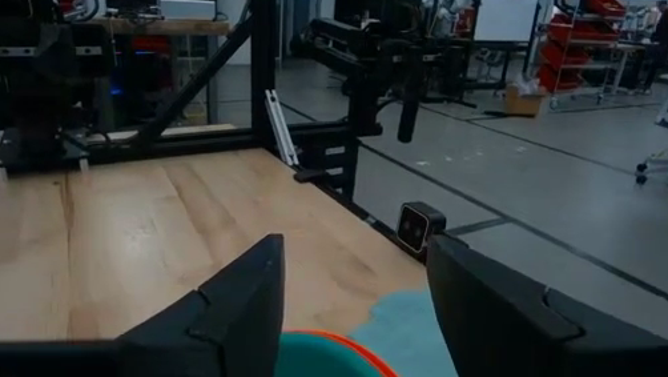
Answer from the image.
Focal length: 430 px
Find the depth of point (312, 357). 209mm.
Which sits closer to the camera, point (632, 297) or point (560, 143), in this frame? Point (632, 297).
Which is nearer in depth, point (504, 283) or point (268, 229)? Point (504, 283).
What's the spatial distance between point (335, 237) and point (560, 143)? 4111mm.
